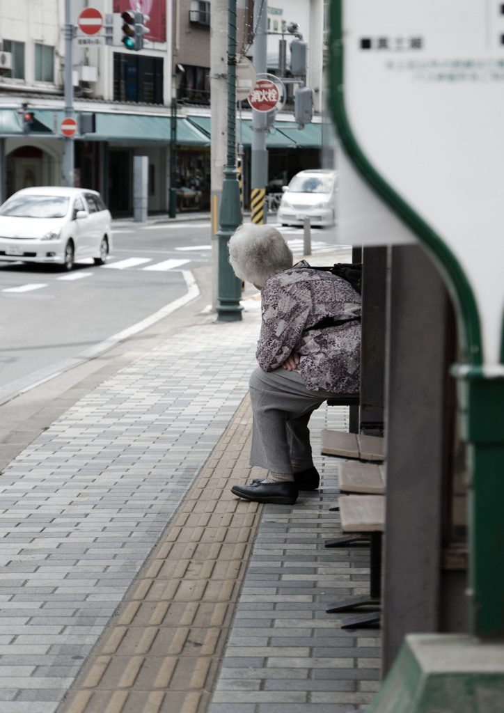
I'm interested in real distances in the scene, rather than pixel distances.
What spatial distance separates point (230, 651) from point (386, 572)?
3.77ft

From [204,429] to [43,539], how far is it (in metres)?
2.60

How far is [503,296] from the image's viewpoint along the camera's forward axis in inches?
83.0

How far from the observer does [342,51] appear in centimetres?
201

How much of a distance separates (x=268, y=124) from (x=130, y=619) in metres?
16.2

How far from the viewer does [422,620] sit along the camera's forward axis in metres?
2.93

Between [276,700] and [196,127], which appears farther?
[196,127]

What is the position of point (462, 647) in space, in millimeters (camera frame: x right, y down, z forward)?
(479, 662, 2361)

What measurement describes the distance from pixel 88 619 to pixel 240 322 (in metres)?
9.78

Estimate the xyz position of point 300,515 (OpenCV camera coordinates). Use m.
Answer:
(0.26, 0.86, 5.62)

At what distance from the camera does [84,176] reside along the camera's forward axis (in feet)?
136

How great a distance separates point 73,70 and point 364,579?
37726 millimetres

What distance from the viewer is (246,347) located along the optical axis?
1168 centimetres

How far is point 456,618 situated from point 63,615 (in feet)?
6.21

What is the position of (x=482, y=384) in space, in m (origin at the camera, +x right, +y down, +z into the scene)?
(0.48, 0.06, 2.15)

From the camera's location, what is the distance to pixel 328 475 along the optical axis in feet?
21.4

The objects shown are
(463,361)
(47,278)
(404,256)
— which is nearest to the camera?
(463,361)

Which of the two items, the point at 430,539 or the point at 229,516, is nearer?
the point at 430,539

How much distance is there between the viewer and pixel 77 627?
13.5ft

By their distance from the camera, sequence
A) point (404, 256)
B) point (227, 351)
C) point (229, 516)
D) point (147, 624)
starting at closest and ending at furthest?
point (404, 256), point (147, 624), point (229, 516), point (227, 351)

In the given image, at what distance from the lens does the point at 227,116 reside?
43.8 ft

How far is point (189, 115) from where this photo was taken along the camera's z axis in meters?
46.5

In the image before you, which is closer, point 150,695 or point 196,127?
point 150,695
